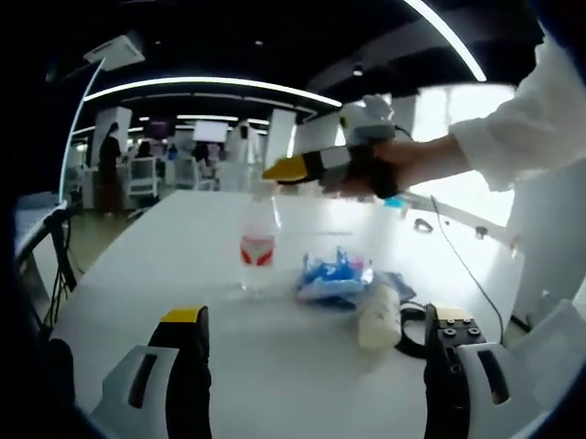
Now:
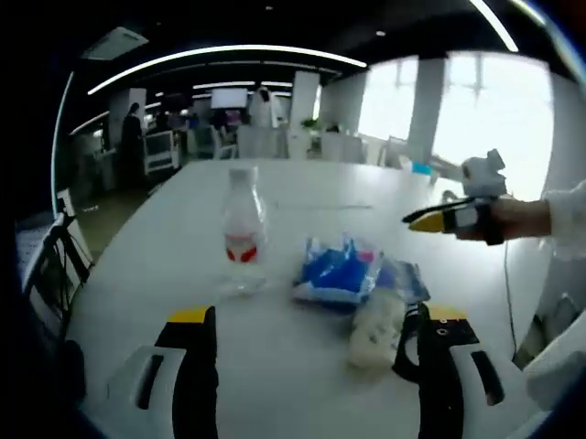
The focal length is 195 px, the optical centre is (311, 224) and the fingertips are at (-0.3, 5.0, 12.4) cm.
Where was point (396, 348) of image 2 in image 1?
[399, 325]
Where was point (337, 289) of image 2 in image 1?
[344, 280]
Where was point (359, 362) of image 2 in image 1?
[367, 343]
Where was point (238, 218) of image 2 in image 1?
[256, 223]
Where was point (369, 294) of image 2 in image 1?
[369, 283]
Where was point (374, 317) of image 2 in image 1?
[378, 301]
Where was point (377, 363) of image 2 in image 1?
[387, 338]
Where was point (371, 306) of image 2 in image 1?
[373, 292]
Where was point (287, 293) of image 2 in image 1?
[291, 297]
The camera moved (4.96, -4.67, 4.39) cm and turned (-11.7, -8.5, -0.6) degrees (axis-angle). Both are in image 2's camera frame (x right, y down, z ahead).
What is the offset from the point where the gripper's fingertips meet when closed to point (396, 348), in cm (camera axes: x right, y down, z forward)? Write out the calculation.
Match in image 1: (399, 325)
Lens distortion: too large to triangulate
Estimated depth ≈ 16.2 cm
Right of the camera ≈ 9.1 cm
Down from the camera ≈ 13.3 cm
Offset = (right, down, depth) - fingertips = (9.1, 13.3, 16.2) - (-0.3, 5.0, 12.4) = (9.4, 8.3, 3.8) cm
Would closing now pinch that exact spot? no
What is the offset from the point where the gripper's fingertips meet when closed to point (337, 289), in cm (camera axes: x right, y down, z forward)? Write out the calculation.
Match in image 1: (344, 280)
Lens distortion: small
Corrected for the turn = (344, 280) rotated by (11.7, 8.5, 0.6) degrees = (373, 240)
Shift in y = 240 - 289 = -49 px
Pixels from centre = 240 - 224 = 16 px
Depth = (focal length * move down - pixels from centre * move ahead) / shift = (195 * (-4.67) - 16 * 4.39) / (-49) = (-910.65 - 70.24) / (-49) = -980.89 / (-49) = 20.0 cm
Right of the camera ≈ 2.8 cm
Down from the camera ≈ 7.0 cm
Offset = (right, down, depth) - fingertips = (2.8, 7.0, 20.0) - (-0.3, 5.0, 12.4) = (3.1, 2.0, 7.6) cm
Would closing now pinch that exact spot? no
